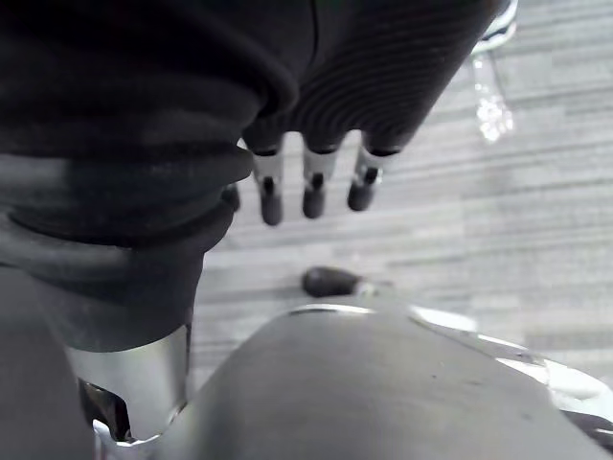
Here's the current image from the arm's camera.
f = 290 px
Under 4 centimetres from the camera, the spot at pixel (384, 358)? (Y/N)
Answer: N
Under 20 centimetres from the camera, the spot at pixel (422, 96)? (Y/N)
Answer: Y
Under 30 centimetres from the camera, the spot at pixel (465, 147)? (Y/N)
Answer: N
